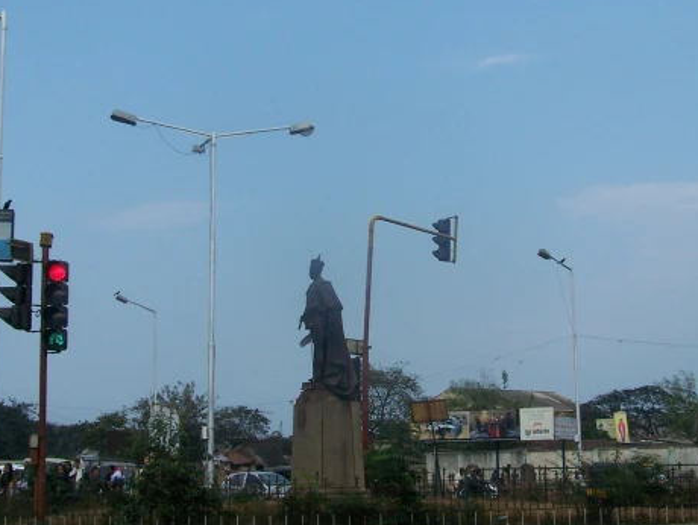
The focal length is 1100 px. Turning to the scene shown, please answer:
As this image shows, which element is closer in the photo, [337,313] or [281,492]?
[281,492]

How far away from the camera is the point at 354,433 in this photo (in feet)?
69.2

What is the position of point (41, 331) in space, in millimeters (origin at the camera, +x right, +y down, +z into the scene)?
(-3897, 873, 14155)

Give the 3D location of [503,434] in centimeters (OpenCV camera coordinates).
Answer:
(777, 868, 5546)

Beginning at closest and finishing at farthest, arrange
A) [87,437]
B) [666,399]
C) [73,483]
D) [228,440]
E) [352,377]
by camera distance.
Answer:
[73,483] → [352,377] → [87,437] → [228,440] → [666,399]

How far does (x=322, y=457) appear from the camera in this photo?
67.8 ft

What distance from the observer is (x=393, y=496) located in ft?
45.6

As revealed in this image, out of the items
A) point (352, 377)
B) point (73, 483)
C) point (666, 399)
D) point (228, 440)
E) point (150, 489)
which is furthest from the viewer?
point (666, 399)

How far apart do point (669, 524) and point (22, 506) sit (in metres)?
8.49

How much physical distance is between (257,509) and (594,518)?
4.34 meters

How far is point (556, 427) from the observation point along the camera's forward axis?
1942 inches

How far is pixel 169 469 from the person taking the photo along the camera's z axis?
13865mm

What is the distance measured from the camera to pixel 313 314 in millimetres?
21867

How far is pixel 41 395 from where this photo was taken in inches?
556

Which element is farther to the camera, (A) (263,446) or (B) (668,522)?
(A) (263,446)

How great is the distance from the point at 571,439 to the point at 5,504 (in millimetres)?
41178

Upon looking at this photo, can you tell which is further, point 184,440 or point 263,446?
point 263,446

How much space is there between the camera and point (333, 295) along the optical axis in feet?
72.6

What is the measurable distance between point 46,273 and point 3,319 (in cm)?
77

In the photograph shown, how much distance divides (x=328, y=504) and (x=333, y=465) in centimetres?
669

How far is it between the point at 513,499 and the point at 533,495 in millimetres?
313

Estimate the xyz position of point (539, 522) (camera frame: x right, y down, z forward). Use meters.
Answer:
(2.44, 3.33, 14.09)

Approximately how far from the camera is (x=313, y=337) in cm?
2166
